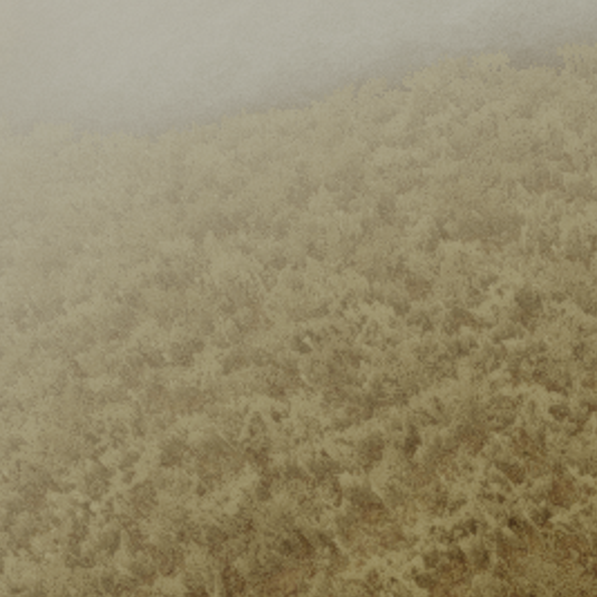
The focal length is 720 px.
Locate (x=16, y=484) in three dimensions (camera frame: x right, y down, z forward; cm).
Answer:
(-294, 199, 785)

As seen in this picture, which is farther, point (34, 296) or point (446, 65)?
point (446, 65)

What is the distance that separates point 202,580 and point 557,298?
14.0ft

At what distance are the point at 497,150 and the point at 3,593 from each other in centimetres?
729

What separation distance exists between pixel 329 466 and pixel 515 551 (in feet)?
6.32

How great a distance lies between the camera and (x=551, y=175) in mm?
8590

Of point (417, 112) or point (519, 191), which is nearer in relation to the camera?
point (519, 191)

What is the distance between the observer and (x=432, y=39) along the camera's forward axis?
13.3 m

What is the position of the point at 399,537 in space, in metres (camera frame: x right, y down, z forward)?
(0.86, 2.01, 5.83)

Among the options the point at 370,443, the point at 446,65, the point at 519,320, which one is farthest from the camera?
the point at 446,65

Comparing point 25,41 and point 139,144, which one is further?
point 25,41

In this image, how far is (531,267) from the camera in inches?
290

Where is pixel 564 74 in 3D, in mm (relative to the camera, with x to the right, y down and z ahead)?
(3749, -3110, 9821)

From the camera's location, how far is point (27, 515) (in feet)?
24.5

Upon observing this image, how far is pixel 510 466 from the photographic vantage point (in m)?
5.92

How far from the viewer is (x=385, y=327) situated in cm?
706

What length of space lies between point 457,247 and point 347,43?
8441 mm

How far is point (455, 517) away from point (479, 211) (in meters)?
4.03

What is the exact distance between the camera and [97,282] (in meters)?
9.94

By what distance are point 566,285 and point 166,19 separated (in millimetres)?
16918

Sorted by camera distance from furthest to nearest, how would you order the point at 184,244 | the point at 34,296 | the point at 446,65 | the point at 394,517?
1. the point at 446,65
2. the point at 34,296
3. the point at 184,244
4. the point at 394,517

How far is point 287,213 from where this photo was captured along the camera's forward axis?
385 inches

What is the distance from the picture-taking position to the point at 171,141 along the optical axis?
12102 mm
